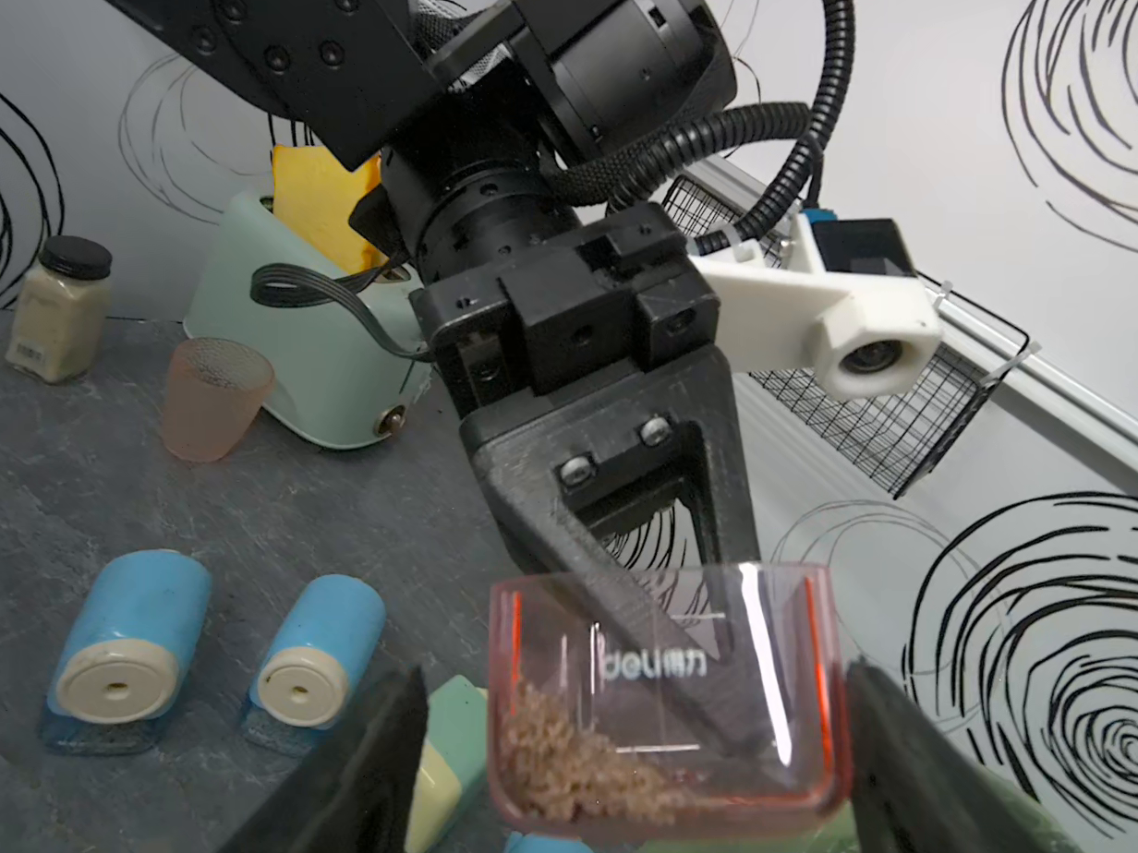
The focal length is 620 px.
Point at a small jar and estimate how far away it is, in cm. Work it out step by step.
Pixel: (56, 310)
Edges: (42, 379), (80, 238)
Size in pixels = √((80 - 42)² + (379 - 238)²) = 146 px
Real size ≈ 11.3 cm
Distance from the camera = focal length × real size / size in pixels = 620 × 11.3 / 146 = 48.0 cm
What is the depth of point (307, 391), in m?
0.580
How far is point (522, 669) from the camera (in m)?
0.102
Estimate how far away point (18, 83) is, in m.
0.529
